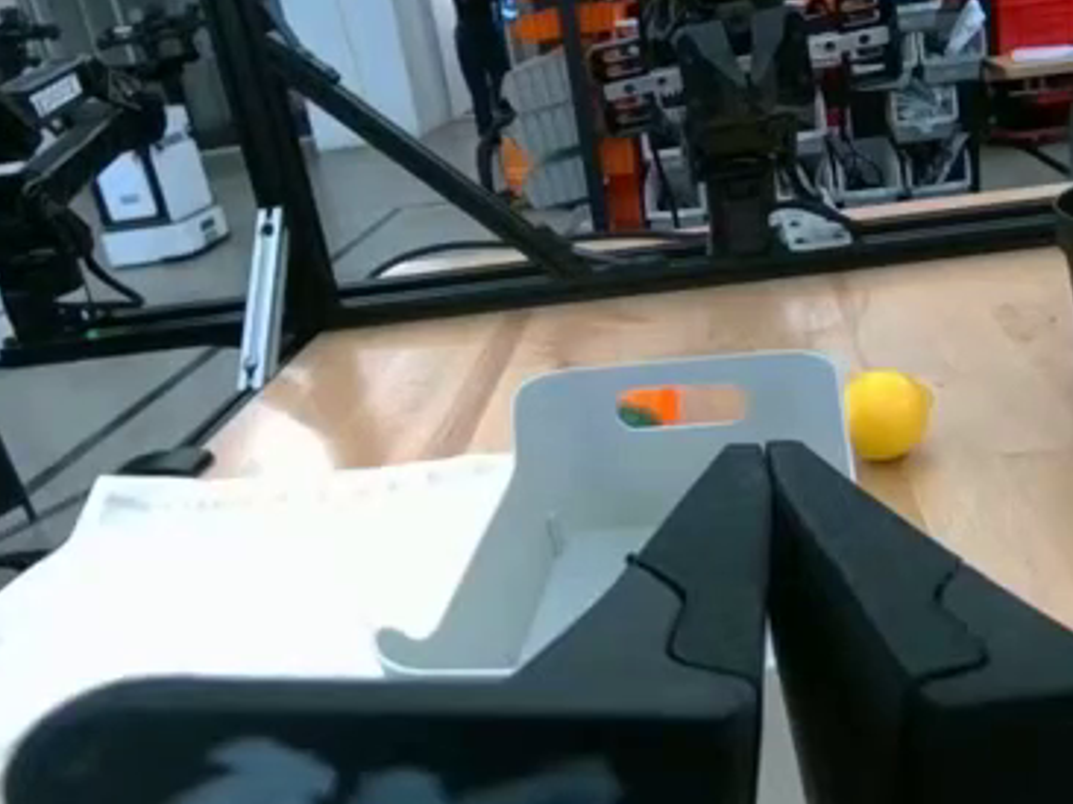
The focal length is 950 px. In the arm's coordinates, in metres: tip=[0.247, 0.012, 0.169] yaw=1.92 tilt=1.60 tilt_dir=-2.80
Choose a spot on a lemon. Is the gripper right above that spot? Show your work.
Lemon: at (889, 415)
Spot straight below the gripper: below the image
Gap right in the image: about 0.075 m
Gap up in the image: about 0.313 m
Image right, in the arm's axes = (cos(yaw), sin(yaw)) = (cos(1.92), sin(1.92)) = (-0.342, 0.940)
Image up, in the arm's axes = (-sin(yaw), cos(yaw)) = (-0.940, -0.342)
Move = gap right * image right + gap up * image up = 0.075 * (-0.342, 0.940) + 0.313 * (-0.940, -0.342) = (-0.320, -0.037) m
Target = tip + move = (0.247, 0.012) + (-0.320, -0.037) = (-0.073, -0.025) m
Distance to move = sqrt((-0.320)^2 + (-0.037)^2) = 0.322 m
Lined up (within 0.02 m)? 0.322 >= 0.02, so no
